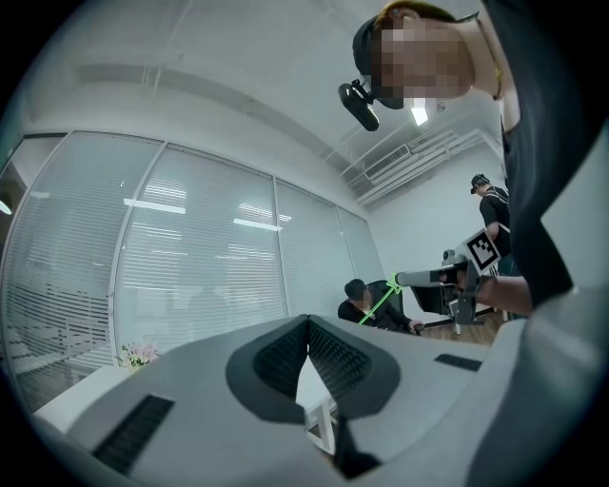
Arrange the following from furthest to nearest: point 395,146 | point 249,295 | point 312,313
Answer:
1. point 395,146
2. point 312,313
3. point 249,295

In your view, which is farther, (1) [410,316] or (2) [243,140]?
(1) [410,316]

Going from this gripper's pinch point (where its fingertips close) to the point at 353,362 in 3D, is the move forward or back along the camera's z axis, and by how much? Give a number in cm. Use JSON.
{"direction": "back", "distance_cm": 4.8}

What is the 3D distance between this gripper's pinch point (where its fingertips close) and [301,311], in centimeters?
108.2

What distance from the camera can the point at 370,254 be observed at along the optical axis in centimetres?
232.6

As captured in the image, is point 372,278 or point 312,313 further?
point 372,278

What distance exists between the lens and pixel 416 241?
2.13m

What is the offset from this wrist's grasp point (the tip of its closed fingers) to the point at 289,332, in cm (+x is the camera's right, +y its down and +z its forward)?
(-1.7, 0.4, -2.6)

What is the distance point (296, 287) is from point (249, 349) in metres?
1.11

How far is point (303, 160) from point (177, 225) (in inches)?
73.58

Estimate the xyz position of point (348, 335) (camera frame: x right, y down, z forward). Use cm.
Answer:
(2.6, 5.3, 7.3)

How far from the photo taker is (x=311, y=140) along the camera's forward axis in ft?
6.99

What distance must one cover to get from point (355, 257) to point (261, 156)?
1737 millimetres

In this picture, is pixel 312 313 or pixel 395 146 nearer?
pixel 312 313

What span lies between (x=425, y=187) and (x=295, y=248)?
2.69m

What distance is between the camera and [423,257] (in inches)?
78.90

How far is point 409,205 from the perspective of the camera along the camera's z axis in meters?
2.29

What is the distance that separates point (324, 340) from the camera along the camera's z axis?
3.27 inches

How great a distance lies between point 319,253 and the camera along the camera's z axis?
4.826 feet

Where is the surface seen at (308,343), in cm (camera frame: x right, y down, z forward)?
(0.3, 7.8, 9.8)

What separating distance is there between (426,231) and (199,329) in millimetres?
3097

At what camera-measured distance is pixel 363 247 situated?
2.23 meters

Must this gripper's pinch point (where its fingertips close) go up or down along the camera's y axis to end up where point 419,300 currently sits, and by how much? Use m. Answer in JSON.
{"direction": "down", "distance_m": 0.053}

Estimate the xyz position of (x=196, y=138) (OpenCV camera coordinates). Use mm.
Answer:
(-967, -942, 936)

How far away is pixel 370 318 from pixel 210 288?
4.028ft

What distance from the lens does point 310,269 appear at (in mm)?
1310

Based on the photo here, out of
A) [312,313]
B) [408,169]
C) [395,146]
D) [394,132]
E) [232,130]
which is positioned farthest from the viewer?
[395,146]
